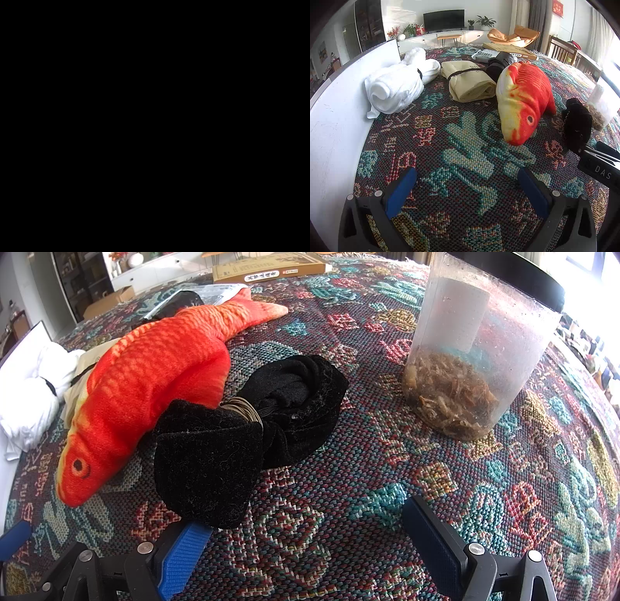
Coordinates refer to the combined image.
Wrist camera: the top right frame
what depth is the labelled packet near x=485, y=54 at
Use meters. 0.260
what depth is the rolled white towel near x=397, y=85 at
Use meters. 0.126
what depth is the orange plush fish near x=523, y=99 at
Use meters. 0.119
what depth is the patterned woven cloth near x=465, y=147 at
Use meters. 0.129
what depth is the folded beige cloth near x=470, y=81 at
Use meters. 0.156
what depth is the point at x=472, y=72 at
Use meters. 0.169
